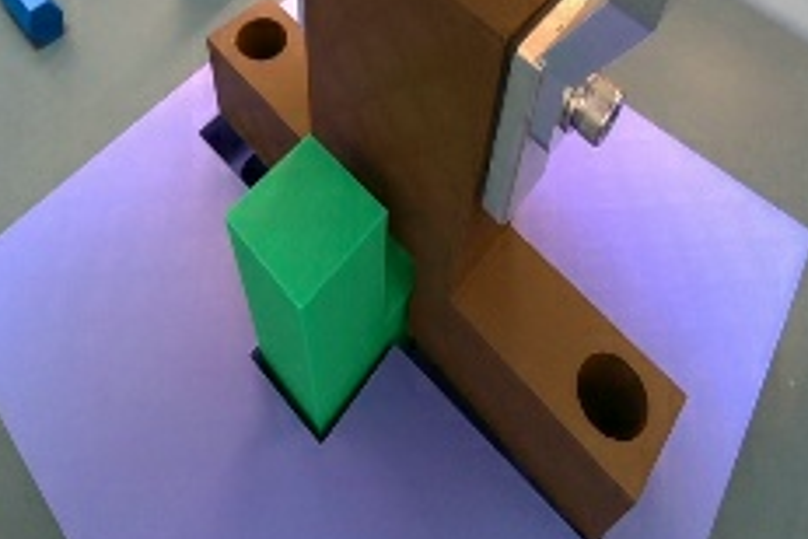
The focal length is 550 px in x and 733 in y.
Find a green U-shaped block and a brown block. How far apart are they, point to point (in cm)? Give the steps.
Green U-shaped block: pixel (327, 285), depth: about 12.9 cm
Brown block: pixel (264, 103), depth: about 20.0 cm
Offset across the image: about 5.1 cm
Depth offset = 20.0 - 12.9 = 7.1 cm
Distance = sqrt(offset across the image^2 + depth offset^2) = sqrt(5.1^2 + 7.1^2) = 8.7 cm
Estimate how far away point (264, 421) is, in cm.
17.0
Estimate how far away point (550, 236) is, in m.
0.204
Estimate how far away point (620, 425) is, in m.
0.164
